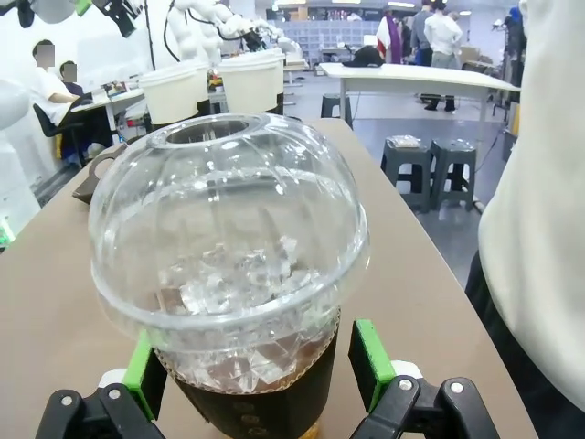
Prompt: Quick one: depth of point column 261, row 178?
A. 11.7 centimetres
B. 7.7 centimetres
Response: B

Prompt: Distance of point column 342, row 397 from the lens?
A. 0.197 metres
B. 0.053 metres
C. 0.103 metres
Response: A

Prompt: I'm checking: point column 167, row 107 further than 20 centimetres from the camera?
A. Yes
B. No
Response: A

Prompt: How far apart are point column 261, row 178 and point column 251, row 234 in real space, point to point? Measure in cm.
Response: 1.3 centimetres

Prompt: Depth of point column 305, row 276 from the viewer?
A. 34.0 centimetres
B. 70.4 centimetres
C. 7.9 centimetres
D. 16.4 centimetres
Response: C

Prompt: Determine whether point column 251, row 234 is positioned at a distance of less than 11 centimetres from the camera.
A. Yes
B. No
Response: A

